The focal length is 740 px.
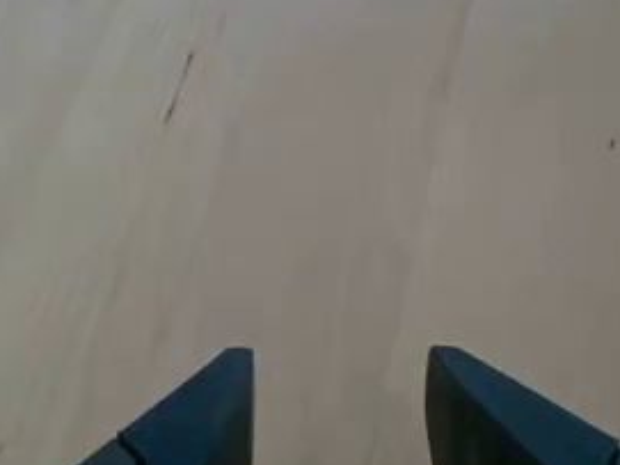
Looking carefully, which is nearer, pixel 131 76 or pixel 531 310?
pixel 531 310

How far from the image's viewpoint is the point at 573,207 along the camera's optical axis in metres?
0.161

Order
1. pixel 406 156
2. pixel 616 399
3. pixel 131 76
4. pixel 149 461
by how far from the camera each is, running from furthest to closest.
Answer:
pixel 131 76 > pixel 406 156 > pixel 616 399 > pixel 149 461

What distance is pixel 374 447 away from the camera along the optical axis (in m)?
0.141

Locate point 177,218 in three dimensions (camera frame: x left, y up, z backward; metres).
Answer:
(0.031, 0.003, -0.170)

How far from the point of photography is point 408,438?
0.091 metres

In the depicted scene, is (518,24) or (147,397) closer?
(147,397)

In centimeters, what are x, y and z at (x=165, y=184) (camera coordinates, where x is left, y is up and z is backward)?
(3.5, 1.1, -17.5)

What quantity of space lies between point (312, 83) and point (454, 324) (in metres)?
0.071

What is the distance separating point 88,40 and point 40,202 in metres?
0.052

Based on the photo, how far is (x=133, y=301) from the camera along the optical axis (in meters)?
0.161

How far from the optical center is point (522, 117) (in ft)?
0.568

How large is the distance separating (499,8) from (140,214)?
0.102m

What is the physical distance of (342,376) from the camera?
5.83 inches

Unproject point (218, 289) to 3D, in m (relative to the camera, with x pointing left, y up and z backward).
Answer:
(0.020, -0.013, -0.160)

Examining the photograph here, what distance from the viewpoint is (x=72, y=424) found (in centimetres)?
14.9

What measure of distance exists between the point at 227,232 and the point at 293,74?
0.046 m

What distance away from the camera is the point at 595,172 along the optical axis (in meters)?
0.164

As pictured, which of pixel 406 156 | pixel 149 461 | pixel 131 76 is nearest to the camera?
pixel 149 461

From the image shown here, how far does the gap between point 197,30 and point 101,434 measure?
0.109 meters

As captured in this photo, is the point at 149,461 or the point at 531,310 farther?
the point at 531,310

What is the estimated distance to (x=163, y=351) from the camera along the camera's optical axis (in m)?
0.155

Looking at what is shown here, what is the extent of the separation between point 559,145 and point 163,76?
0.322 ft
